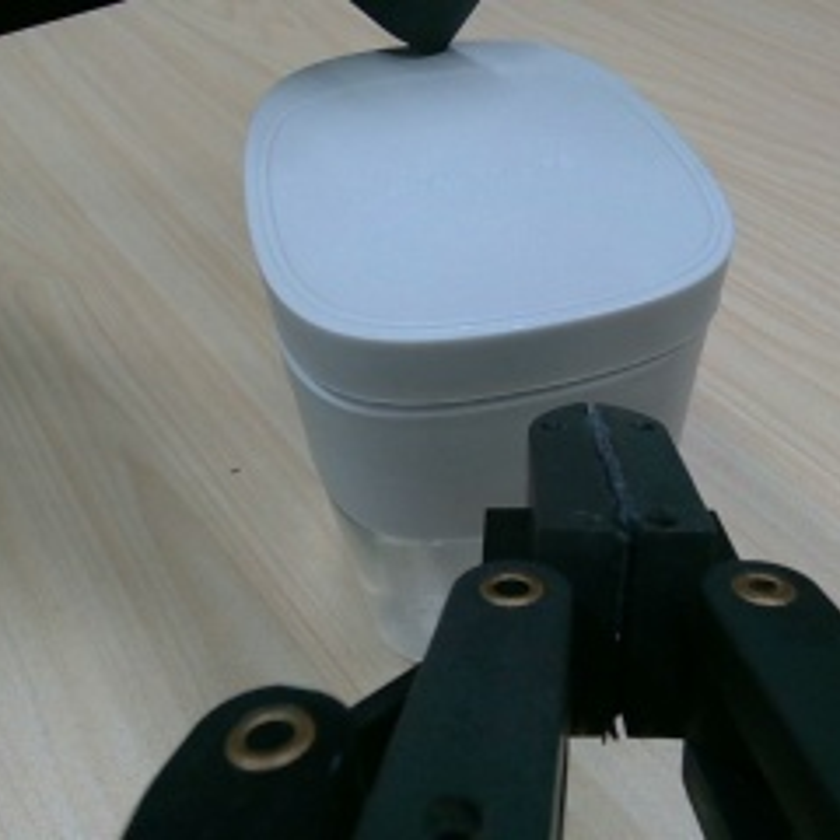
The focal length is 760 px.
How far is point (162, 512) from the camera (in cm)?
21.7
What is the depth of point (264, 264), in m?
0.112
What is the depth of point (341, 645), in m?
0.194
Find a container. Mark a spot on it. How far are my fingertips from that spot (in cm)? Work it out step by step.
Where the fingertips would meet: pixel (583, 463), depth ≈ 11.2 cm
Container: pixel (491, 218), depth ≈ 12.0 cm
Ahead = object depth − fingertip depth = 12.0 − 11.2 = 0.8 cm
Right of the fingertips ≈ -1.4 cm
Down from the fingertips ≈ -3.8 cm
Total distance = √(ahead² + right² + down²) = √(0.8² + (-1.4)² + (-3.8)²) = 4.1 cm
